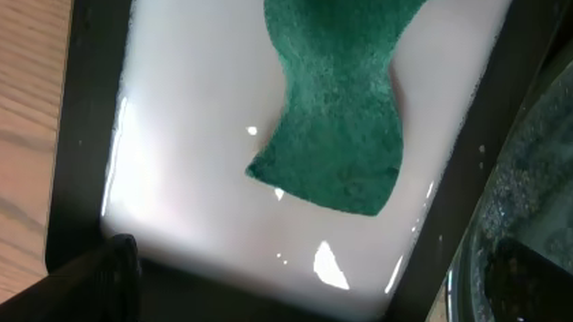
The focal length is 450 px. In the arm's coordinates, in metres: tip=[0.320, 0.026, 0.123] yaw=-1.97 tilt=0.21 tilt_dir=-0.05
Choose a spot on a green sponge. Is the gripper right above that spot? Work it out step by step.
Green sponge: pixel (337, 77)
Going straight down, the gripper lands at: (330, 119)
Offset right in the picture ≈ 0.003 m
Offset up in the picture ≈ 0.020 m
Picture right, in the arm's axes = (cos(yaw), sin(yaw)) = (cos(-1.97), sin(-1.97)) = (-0.389, -0.921)
Picture up, in the arm's axes = (-sin(yaw), cos(yaw)) = (0.921, -0.389)
Move = offset right * picture right + offset up * picture up = 0.003 * (-0.389, -0.921) + 0.020 * (0.921, -0.389) = (0.017, -0.011) m
Goal = tip + move = (0.320, 0.026) + (0.017, -0.011) = (0.337, 0.015) m
Distance to move = sqrt(0.017^2 + (-0.011)^2) = 0.02025 m
Lined up (within 0.02 m)? 0.02025 >= 0.02, so no
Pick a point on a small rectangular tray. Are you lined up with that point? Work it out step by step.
Small rectangular tray: pixel (94, 62)
Going straight down, the gripper lands at: (330, 119)
Offset right in the picture ≈ -0.108 m
Offset up in the picture ≈ 0.023 m
Picture right, in the arm's axes = (cos(yaw), sin(yaw)) = (cos(-1.97), sin(-1.97)) = (-0.389, -0.921)
Picture up, in the arm's axes = (-sin(yaw), cos(yaw)) = (0.921, -0.389)
Move = offset right * picture right + offset up * picture up = -0.108 * (-0.389, -0.921) + 0.023 * (0.921, -0.389) = (0.063, 0.091) m
Goal = tip + move = (0.320, 0.026) + (0.063, 0.091) = (0.383, 0.117) m
Distance to move = sqrt(0.063^2 + 0.091^2) = 0.111 m
Lined up (within 0.02 m)? 0.111 >= 0.02, so no
